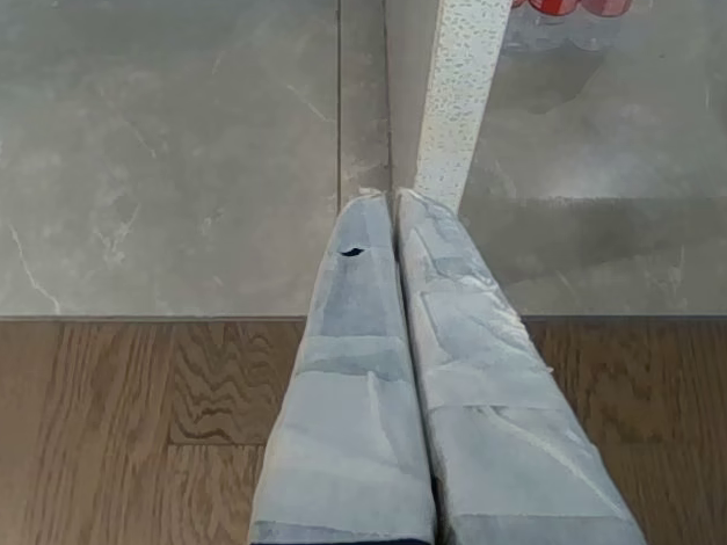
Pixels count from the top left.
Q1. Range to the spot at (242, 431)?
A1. Approximately 0.746 m.

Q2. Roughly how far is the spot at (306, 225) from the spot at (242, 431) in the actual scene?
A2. Approximately 0.242 m.

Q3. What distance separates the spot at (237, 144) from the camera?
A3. Approximately 0.899 m.

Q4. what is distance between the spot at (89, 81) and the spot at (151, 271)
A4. Approximately 0.290 m.

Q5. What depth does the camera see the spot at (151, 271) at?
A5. Approximately 0.819 m.

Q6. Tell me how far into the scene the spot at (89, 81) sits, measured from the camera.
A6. Approximately 0.934 m.

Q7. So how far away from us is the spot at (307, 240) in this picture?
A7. Approximately 0.844 m.

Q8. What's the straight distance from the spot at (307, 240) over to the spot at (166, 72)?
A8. Approximately 0.306 m.

